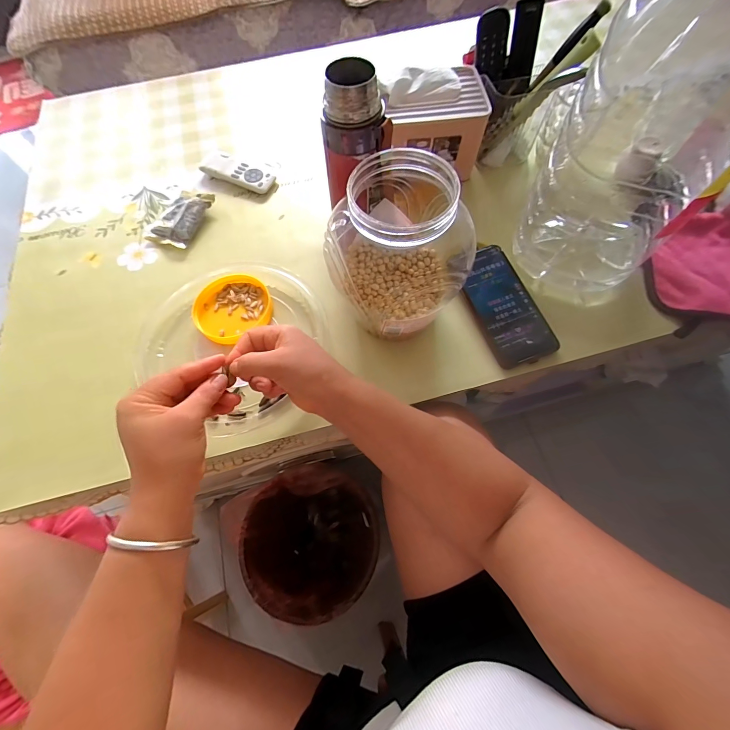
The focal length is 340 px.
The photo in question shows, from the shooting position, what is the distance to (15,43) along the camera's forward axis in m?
0.909

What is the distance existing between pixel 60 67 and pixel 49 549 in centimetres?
122.9

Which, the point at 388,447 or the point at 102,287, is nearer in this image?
the point at 388,447

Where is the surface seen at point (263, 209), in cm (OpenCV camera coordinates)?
(-15.9, -24.2, 53.2)

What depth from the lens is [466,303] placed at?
44.0cm

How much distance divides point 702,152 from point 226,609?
106.3 cm

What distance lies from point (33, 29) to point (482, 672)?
1631 mm

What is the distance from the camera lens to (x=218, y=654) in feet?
1.438

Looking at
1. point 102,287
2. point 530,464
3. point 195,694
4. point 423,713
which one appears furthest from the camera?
point 530,464

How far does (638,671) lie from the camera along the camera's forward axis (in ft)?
0.623

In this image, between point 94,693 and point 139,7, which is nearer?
point 94,693

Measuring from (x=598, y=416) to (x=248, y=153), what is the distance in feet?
3.319

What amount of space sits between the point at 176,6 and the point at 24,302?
3.203 ft

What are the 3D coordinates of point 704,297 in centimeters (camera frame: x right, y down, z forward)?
(46.7, -9.2, 46.9)

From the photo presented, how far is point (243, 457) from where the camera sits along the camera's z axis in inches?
17.13

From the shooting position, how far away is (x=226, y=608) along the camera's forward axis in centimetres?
73.8

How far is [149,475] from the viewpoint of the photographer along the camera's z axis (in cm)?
26.6

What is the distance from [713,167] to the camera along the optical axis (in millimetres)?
340

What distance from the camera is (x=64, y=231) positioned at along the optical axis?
53.1 centimetres

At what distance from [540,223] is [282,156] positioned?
0.433 metres

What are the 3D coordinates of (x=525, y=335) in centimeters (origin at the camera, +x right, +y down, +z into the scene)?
(19.5, -3.6, 41.5)

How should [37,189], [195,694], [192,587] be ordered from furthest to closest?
1. [192,587]
2. [37,189]
3. [195,694]

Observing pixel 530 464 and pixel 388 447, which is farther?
pixel 530 464
